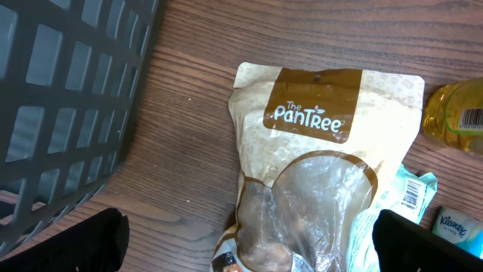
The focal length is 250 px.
<question>How far must the fingertips go to be at the teal packet at <406, 196>, in centimetres?</question>
<answer>19.1 centimeters</answer>
<question>Could you tell me how far to the left or right the tan snack bag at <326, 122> is from the fingers, in centimetres?</question>
<answer>right: 6.7 centimeters</answer>
<question>What is the depth value of the tan snack bag, in centimetres?</question>
<answer>19.5 centimeters</answer>
